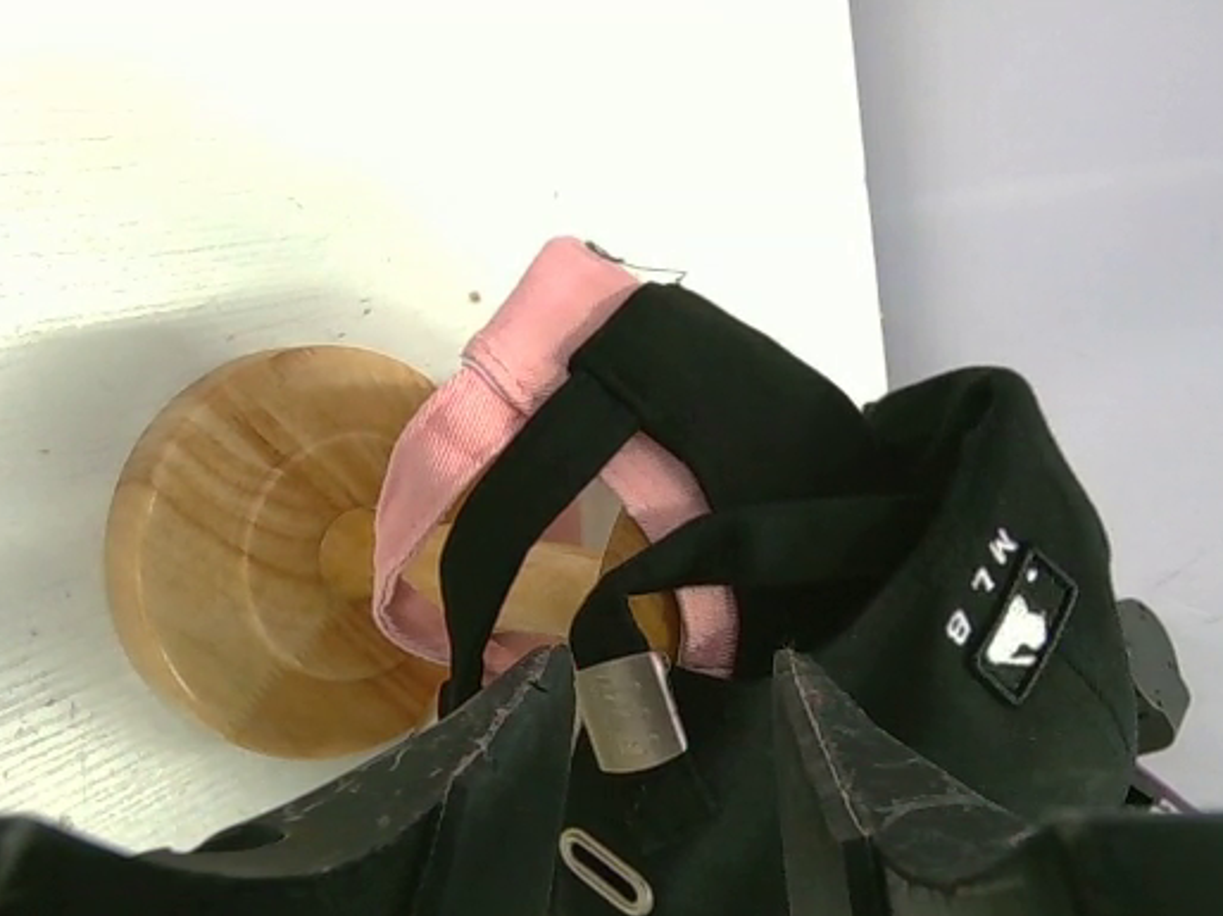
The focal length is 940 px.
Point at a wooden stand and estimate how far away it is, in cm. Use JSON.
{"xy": [248, 557], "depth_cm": 31.4}
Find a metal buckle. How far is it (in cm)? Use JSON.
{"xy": [631, 712], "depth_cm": 18.2}
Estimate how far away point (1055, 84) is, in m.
0.644
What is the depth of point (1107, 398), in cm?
70.4
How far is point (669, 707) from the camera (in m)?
0.185
